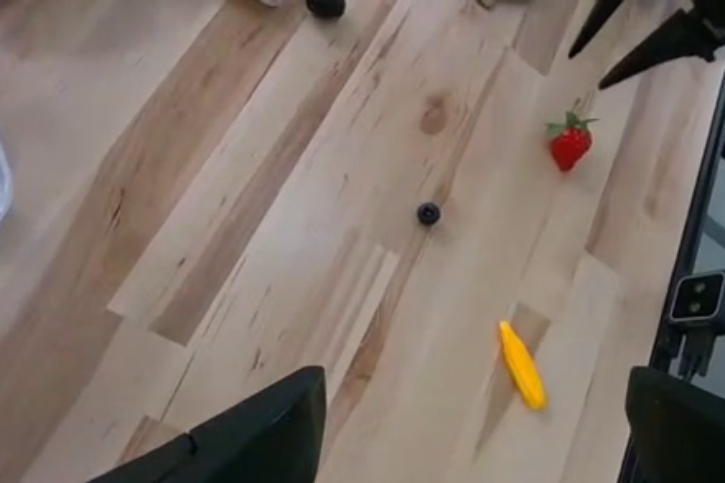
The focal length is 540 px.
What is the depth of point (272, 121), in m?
0.343
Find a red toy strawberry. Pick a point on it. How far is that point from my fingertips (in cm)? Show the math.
Where the fingertips would meet: at (489, 394), depth ≈ 11.0 cm
Red toy strawberry: at (570, 134), depth ≈ 42.6 cm
Ahead = object depth - fingertip depth = 42.6 - 11.0 = 31.6 cm
Right of the fingertips ≈ 9.5 cm
Down from the fingertips ≈ -15.3 cm
Distance = √(ahead² + right² + down²) = √(31.6² + 9.5² + (-15.3)²) = 36.4 cm
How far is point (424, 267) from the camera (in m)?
0.375
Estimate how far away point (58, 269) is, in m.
0.278
